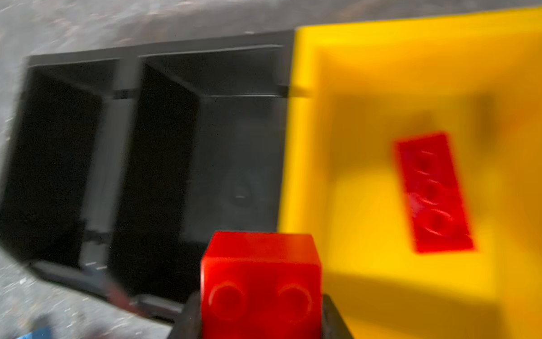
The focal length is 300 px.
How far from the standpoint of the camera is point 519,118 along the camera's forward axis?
0.515 feet

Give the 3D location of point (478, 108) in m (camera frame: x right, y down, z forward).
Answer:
(0.131, -0.037, 0.192)

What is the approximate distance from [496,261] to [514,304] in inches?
0.97

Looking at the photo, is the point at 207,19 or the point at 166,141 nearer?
the point at 166,141

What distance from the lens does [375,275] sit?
20.3cm

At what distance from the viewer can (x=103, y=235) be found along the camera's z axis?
0.612 ft

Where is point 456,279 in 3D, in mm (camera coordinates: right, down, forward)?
(109, 59, 189)

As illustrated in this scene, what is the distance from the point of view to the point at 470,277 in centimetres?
18.7

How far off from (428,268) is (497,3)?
17.0 centimetres

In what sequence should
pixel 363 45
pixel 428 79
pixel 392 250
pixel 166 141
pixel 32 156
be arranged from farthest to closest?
pixel 32 156
pixel 166 141
pixel 392 250
pixel 428 79
pixel 363 45

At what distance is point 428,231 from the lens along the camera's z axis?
0.178m

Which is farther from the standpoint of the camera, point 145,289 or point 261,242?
point 145,289

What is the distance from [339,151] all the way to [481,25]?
0.357 ft

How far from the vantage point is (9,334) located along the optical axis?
1.059 feet

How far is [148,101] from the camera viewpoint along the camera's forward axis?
0.201 meters

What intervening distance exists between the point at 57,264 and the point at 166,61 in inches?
7.24

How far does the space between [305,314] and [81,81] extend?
275 millimetres

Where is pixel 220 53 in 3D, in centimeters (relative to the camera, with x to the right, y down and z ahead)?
(-3.1, -6.6, 17.6)

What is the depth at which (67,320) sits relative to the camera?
29.7cm

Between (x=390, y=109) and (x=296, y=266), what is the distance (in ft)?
0.533

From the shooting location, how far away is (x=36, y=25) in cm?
37.6

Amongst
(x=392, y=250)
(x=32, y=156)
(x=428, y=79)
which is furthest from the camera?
(x=32, y=156)
